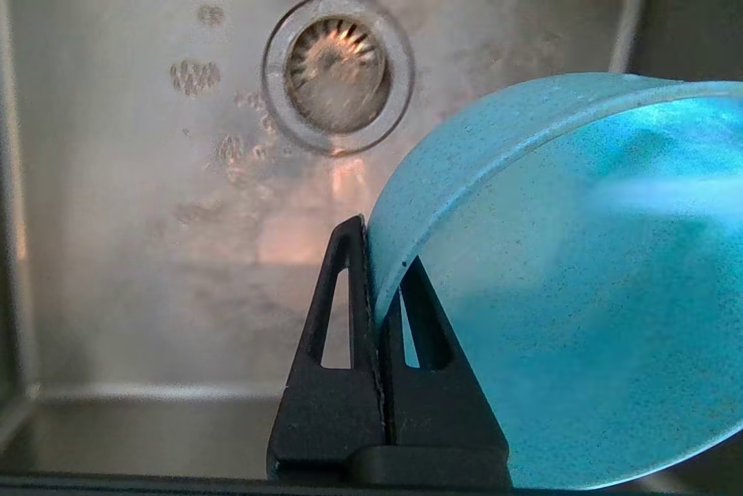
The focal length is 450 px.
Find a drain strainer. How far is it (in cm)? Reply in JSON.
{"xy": [338, 60], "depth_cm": 35.5}
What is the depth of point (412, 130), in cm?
38.3
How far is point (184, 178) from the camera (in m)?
0.350
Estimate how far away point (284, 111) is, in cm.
35.6
